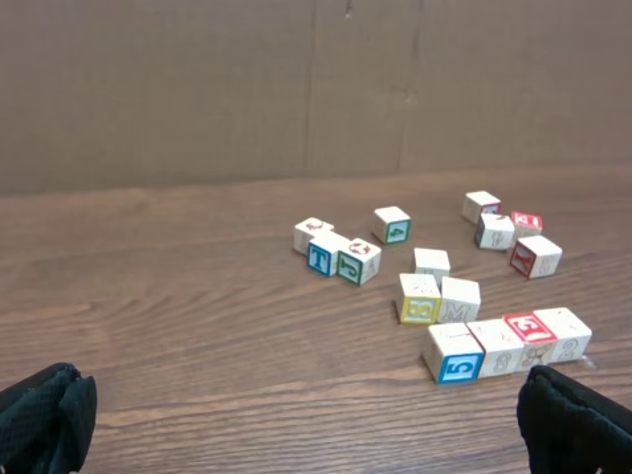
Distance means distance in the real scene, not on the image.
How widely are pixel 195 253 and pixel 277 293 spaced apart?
10.9 centimetres

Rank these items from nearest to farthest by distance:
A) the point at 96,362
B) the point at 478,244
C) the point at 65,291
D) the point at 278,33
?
the point at 96,362 → the point at 65,291 → the point at 478,244 → the point at 278,33

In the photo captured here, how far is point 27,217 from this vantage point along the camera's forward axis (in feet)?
1.626

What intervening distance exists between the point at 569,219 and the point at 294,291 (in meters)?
0.383

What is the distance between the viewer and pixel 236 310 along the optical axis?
37.3 centimetres

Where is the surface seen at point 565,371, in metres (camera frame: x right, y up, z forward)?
(0.189, -0.102, 0.336)

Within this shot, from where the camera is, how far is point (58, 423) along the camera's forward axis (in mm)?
82

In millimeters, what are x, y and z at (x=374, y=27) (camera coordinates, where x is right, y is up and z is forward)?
(75, 273, 563)

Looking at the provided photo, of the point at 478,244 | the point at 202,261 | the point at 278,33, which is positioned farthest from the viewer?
the point at 278,33

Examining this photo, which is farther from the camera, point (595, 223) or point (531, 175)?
point (531, 175)

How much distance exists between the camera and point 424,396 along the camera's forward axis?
1.008 feet

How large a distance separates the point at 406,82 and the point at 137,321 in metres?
0.472

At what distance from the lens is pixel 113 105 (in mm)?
539

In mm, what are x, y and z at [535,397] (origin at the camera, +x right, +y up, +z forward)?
(45, -33, 91)

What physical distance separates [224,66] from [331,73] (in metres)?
0.142

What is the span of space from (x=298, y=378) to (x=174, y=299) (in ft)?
0.462

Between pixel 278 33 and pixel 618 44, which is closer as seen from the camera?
pixel 278 33

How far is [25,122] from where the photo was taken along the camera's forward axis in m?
0.526

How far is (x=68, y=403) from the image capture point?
85 mm

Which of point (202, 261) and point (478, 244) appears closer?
point (202, 261)

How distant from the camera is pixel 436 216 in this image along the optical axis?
551mm

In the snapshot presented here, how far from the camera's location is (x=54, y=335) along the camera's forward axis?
33.4cm

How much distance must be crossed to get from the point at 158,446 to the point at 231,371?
7.2cm
